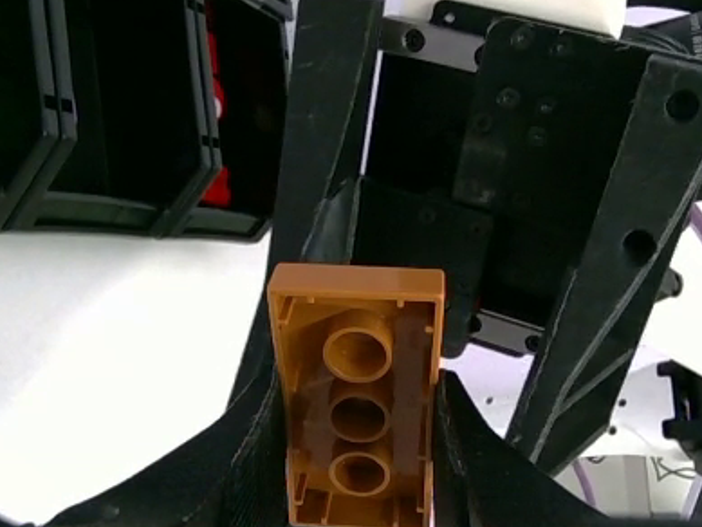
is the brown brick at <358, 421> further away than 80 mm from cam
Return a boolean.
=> true
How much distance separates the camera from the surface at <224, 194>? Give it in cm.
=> 56.5 cm or so.
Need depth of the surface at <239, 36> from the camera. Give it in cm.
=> It's roughly 57.2 cm from the lens.
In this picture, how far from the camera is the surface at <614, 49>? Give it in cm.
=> The surface at <614, 49> sits about 16.1 cm away.
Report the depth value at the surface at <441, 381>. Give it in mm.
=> 135 mm.
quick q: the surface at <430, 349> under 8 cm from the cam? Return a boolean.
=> false
